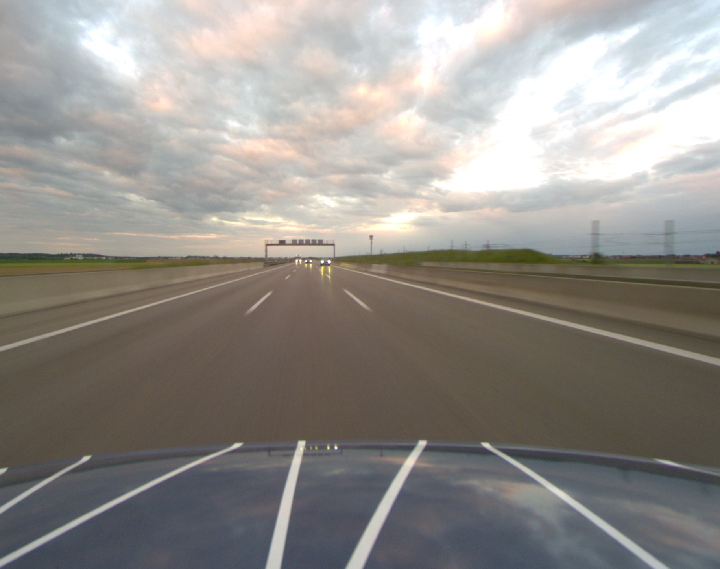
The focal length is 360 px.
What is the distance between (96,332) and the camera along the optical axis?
25.6ft

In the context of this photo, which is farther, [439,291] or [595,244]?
[595,244]

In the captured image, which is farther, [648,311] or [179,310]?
[179,310]

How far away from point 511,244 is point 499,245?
68.7 inches

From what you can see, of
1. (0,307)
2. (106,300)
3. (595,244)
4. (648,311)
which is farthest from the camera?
(595,244)

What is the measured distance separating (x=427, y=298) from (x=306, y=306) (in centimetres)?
458

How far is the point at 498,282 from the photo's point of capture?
1368cm

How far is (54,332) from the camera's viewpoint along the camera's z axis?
778 centimetres

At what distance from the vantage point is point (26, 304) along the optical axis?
1008 centimetres

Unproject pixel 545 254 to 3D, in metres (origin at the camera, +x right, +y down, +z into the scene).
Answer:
(25.94, -4.59, 56.60)

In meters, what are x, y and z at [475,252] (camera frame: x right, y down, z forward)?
(20.34, -6.00, 69.85)

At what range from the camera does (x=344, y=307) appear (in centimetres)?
1167

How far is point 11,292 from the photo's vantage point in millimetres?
9503

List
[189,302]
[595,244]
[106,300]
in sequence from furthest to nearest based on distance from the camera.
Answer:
[595,244] > [106,300] > [189,302]

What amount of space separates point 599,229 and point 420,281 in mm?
61469

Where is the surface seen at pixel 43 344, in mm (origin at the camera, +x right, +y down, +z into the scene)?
(-6629, 1284, 6582)

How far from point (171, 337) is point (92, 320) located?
404 cm

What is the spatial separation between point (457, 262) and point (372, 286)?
150 ft

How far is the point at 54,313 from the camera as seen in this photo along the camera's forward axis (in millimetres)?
10739

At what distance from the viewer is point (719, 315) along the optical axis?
691 cm

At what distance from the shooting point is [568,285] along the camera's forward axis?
10.2m

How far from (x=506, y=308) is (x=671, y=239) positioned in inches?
3083

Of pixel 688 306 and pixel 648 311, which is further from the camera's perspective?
pixel 648 311
